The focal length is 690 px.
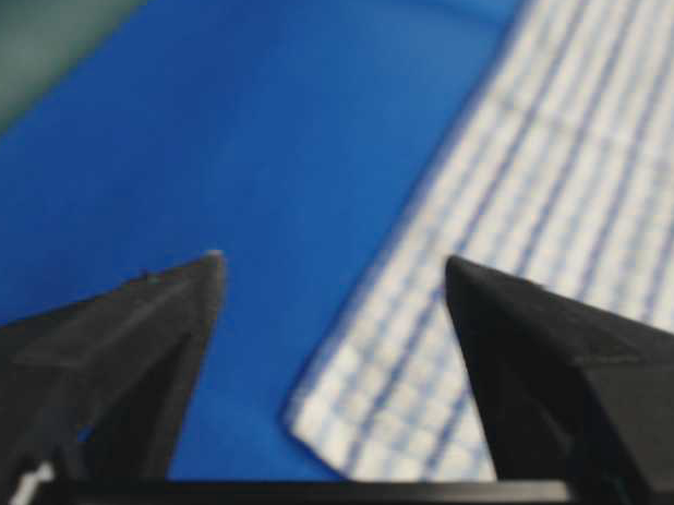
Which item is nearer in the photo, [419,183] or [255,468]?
[255,468]

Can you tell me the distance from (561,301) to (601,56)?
12.29 inches

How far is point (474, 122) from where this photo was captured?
0.360 m

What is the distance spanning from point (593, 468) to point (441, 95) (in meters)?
0.303

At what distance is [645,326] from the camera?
110mm

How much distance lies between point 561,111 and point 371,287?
0.148 metres

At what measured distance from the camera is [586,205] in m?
0.335

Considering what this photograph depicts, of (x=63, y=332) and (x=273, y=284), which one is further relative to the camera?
(x=273, y=284)

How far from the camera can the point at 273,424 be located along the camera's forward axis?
27.5 cm

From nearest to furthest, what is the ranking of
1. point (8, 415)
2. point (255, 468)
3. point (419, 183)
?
point (8, 415) → point (255, 468) → point (419, 183)

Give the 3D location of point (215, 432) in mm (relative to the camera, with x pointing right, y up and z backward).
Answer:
(-48, -71, -273)

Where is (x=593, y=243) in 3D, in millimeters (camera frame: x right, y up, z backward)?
(119, 4, -324)

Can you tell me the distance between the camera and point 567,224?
1.078 ft

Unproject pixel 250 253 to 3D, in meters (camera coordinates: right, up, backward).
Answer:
(-0.039, 0.000, -0.316)

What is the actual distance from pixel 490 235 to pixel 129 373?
241 mm

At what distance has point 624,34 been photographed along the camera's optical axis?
1.315 ft

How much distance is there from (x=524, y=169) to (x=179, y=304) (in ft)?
0.825

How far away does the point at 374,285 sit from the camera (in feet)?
1.015

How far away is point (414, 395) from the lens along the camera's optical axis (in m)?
0.283

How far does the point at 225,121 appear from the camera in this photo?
1.163 ft

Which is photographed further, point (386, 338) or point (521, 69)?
point (521, 69)

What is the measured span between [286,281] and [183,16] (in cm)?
18.3

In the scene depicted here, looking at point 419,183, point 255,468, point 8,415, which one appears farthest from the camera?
point 419,183
